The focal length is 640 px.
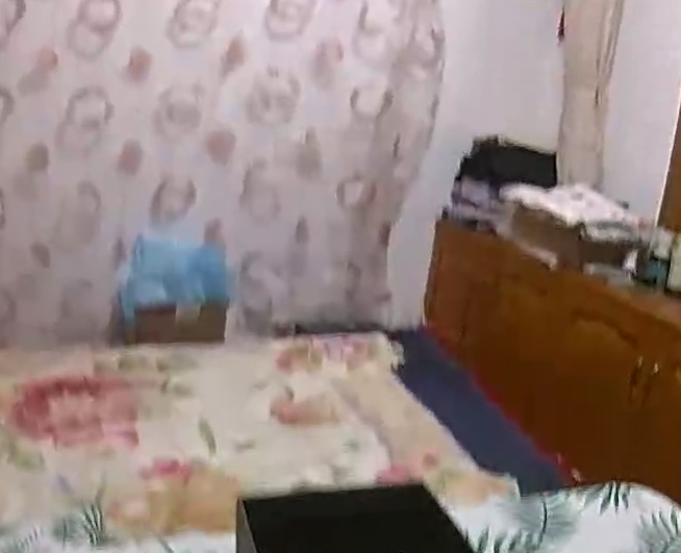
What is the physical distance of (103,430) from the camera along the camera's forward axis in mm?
1085

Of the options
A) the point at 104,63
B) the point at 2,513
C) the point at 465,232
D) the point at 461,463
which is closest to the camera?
the point at 2,513

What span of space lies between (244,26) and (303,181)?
23.38 inches

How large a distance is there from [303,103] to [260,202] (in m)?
0.375

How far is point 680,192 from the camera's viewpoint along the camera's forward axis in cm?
192.4

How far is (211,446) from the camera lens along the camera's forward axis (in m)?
1.088

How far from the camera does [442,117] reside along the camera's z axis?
2367 millimetres

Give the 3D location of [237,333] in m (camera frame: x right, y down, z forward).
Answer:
(-0.366, 0.197, 2.274)

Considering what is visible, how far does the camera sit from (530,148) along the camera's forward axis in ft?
7.527

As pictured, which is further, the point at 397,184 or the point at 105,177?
the point at 397,184

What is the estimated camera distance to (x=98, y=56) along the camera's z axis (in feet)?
6.191

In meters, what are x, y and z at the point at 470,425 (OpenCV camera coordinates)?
(0.263, 0.297, 1.252)

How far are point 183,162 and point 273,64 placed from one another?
0.444 meters

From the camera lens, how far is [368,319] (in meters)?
2.409

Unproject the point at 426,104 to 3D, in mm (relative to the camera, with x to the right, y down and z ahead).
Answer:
(300, -648, 2307)

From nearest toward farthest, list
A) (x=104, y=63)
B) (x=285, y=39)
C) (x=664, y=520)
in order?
(x=664, y=520)
(x=104, y=63)
(x=285, y=39)

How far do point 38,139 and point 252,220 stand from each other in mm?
793

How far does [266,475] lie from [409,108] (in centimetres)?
164.4

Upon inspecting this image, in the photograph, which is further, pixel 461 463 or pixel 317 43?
pixel 317 43

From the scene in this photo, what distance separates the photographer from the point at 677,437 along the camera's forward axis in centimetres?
138.8

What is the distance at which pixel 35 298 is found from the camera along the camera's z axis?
198.0 centimetres

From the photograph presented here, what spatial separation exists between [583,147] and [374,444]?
1538 mm

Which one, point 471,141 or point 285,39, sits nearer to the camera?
point 285,39
